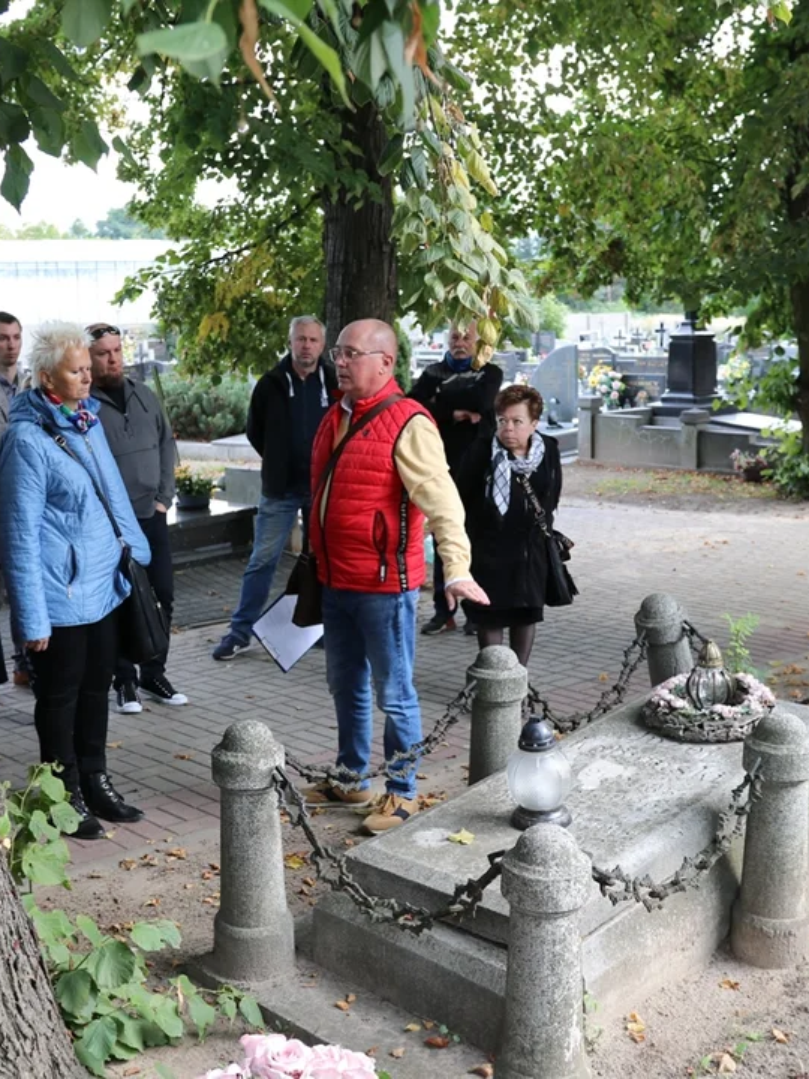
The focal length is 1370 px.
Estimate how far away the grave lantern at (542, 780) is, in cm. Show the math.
Edge pixels: (533, 716), (542, 823)
Real span ≈ 35.4 cm
Span in the image = √((542 − 533)² + (823 − 716)²) = 107 px
Distance = focal length × real span / span in the image = 1370 × 35.4 / 107 = 453.3 cm
